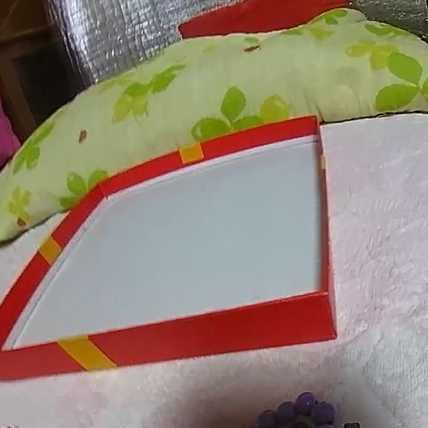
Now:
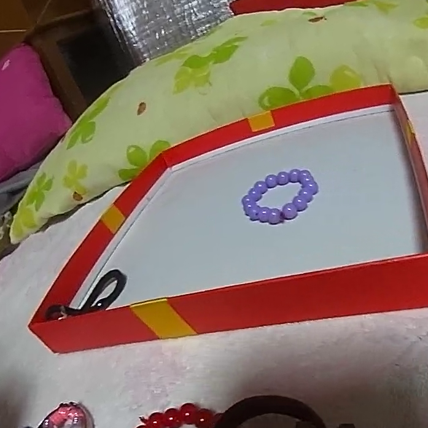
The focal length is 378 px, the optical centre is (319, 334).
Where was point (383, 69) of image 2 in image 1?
[312, 99]
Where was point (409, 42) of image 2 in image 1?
[339, 71]
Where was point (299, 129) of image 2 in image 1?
[226, 161]
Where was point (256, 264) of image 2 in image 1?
[172, 300]
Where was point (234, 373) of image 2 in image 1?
[148, 403]
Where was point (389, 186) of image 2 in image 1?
[299, 221]
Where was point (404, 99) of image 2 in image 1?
[326, 130]
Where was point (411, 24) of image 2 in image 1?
[342, 53]
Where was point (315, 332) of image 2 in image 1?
[217, 366]
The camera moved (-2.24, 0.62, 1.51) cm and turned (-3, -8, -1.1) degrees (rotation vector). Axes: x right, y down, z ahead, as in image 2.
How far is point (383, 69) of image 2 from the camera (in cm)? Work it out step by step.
Match in image 1: (312, 99)
Lens distortion: too large to triangulate
Estimated depth ≈ 34.0 cm
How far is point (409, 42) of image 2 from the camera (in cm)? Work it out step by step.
Match in image 1: (339, 71)
Lens distortion: too large to triangulate
Estimated depth ≈ 31.7 cm
